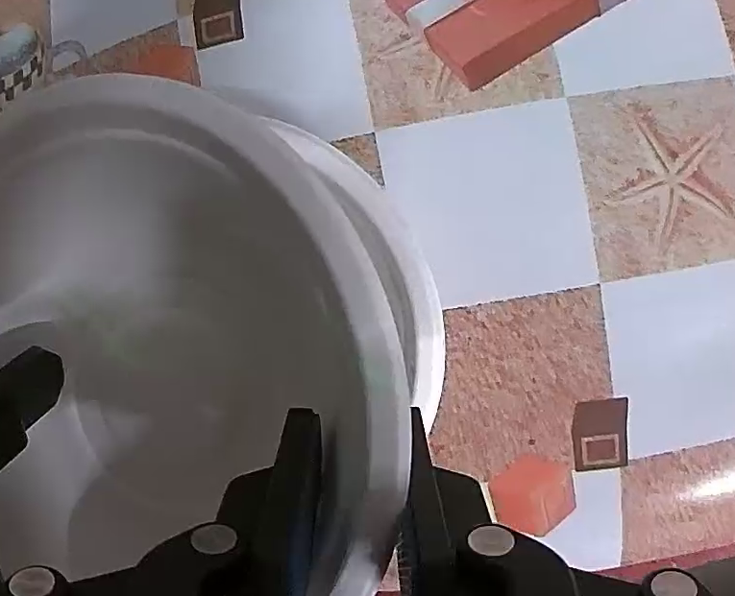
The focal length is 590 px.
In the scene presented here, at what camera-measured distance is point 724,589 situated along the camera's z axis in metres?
0.643

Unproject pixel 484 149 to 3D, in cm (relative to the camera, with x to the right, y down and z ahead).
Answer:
(3.6, -4.5, 17.6)

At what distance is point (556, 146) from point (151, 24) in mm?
149

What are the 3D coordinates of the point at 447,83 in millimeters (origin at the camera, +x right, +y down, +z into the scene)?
(25, -67, 175)

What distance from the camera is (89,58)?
7.79 inches

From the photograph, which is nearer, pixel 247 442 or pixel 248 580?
pixel 248 580

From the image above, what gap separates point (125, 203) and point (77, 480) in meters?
0.090

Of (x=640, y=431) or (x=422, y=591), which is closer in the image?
(x=422, y=591)

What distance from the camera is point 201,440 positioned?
161mm

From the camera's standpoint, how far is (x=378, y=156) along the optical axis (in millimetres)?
183

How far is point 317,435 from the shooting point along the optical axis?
112 millimetres

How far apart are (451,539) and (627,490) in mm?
128

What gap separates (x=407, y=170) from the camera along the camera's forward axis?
0.596 feet

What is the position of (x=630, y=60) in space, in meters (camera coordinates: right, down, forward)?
(0.083, -0.073, 0.163)

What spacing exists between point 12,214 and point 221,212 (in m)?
0.066

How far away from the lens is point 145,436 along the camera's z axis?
162mm

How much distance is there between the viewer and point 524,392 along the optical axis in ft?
0.604

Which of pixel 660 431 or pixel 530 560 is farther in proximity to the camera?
pixel 660 431

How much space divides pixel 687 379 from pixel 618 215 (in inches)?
2.31

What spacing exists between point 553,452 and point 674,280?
0.068m

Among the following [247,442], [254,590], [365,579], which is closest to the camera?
[254,590]

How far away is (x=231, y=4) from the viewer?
0.605 ft

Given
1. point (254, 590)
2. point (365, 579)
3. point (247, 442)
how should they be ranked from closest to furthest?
1. point (254, 590)
2. point (365, 579)
3. point (247, 442)
